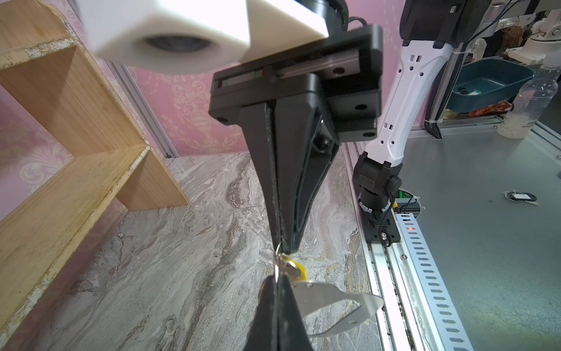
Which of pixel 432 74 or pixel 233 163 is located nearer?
pixel 432 74

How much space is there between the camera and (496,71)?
69.9 cm

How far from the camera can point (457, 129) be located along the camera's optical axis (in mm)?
643

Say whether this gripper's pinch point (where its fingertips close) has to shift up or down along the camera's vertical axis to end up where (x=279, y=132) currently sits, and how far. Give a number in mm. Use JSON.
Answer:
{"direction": "up", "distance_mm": 70}

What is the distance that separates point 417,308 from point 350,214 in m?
0.21

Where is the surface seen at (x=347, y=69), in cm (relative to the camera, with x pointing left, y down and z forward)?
(-3.5, -4.8, 9.9)

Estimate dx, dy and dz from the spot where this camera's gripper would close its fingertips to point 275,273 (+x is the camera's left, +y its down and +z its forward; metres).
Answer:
(0.000, 0.000, 0.012)

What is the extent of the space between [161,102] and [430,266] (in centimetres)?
91.6

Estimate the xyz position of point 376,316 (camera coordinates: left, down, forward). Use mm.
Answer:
(-176, 240, 351)

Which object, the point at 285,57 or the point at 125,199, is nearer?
the point at 285,57

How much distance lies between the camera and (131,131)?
1.473 ft

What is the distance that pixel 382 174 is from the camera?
383 millimetres

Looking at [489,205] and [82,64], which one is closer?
[82,64]

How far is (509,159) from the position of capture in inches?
20.85

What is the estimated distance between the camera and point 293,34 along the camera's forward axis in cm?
9.1

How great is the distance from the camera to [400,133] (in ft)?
1.15

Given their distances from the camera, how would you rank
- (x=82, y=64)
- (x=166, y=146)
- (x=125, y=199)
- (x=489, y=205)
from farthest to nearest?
(x=166, y=146), (x=125, y=199), (x=489, y=205), (x=82, y=64)

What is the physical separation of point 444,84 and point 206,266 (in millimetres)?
805

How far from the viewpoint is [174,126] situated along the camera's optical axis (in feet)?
2.63

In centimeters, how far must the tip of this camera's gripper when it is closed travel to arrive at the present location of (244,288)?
37.7

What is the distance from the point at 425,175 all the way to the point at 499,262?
0.749 ft

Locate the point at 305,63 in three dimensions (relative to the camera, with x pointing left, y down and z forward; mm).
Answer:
(-14, -54, 104)

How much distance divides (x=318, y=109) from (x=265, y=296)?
0.08 meters

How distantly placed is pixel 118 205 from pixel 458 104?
113.8cm

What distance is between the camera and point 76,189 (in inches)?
15.43

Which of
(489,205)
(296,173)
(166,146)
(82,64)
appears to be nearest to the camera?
(296,173)

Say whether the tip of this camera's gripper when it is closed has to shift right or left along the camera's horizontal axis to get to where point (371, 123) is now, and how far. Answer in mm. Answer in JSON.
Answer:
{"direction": "right", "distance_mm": 60}
